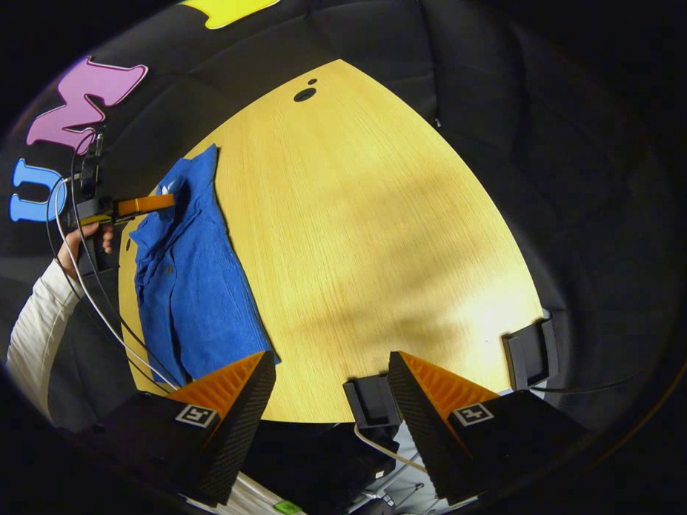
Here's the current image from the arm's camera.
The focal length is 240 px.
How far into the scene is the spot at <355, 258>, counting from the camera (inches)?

10.5

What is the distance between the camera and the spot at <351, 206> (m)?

0.283

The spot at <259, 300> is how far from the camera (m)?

0.310

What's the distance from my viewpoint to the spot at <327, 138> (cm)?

32.7

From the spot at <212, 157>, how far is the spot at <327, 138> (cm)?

29.9

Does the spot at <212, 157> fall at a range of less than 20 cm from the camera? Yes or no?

No

